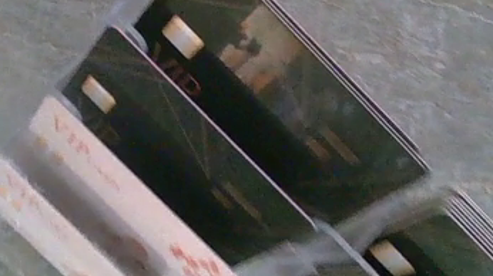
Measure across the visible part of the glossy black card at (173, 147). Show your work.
Actual size ≈ 8.3 cm
Edges: (85, 59), (271, 245)
Size in pixels = √((271 − 85)² + (245 − 59)²) = 263 px
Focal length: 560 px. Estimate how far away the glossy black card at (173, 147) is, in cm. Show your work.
Depth = focal length × actual size / size in pixels = 560 × 8.3 / 263 = 17.7 cm
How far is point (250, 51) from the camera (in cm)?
16.2
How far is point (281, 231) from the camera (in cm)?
17.3
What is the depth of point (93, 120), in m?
0.188
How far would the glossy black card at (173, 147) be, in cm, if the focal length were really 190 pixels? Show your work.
Depth = focal length × actual size / size in pixels = 190 × 8.3 / 263 = 6.0 cm
